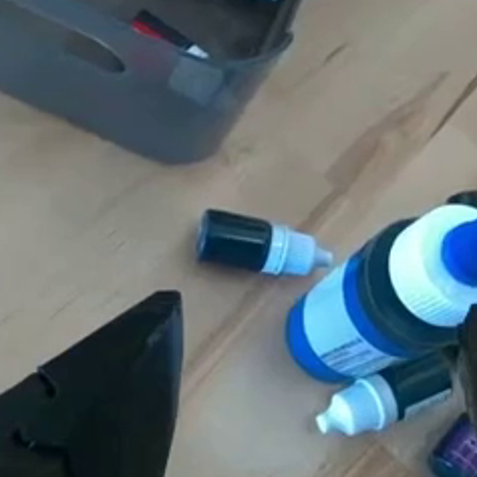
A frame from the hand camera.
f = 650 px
Measure the width of the white cap located at <363, 411> from the image.
=> That'd be about 1.6 centimeters.
Work out how long the white cap located at <363, 411> is.
=> close to 2.8 centimeters
